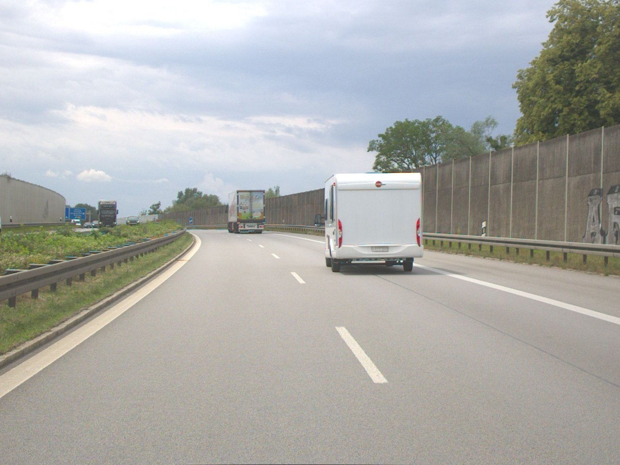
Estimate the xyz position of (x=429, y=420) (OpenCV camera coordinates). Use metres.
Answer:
(0.89, 1.40, 9.96)

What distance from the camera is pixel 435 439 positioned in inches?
358

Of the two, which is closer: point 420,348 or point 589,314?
point 420,348

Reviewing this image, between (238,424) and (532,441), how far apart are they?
2.15 meters

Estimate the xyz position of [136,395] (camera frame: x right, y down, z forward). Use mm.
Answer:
(-1474, 1376, 11295)

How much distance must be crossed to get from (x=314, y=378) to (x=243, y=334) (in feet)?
15.8

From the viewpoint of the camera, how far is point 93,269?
933 inches

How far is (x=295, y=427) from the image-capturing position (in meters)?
9.56

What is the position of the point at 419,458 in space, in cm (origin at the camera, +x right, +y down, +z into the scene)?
(68, 141, 832)

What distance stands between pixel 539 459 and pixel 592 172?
36.7m

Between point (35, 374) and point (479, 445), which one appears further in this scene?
point (35, 374)

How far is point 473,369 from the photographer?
13.1m

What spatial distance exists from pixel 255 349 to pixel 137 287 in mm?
11750

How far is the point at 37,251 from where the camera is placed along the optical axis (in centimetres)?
2346

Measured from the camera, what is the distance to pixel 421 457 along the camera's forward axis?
27.5 feet

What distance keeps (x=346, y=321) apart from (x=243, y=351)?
4223 mm

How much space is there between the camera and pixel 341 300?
23709 millimetres

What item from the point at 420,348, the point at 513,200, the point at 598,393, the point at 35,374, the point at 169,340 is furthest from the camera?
the point at 513,200

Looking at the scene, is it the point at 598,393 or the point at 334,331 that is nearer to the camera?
the point at 598,393

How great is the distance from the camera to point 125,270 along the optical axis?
102 feet

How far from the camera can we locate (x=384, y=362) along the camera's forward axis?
1380 cm

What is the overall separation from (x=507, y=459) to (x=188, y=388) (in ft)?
14.0

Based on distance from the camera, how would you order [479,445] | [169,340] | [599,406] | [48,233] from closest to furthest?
[479,445] < [599,406] < [169,340] < [48,233]
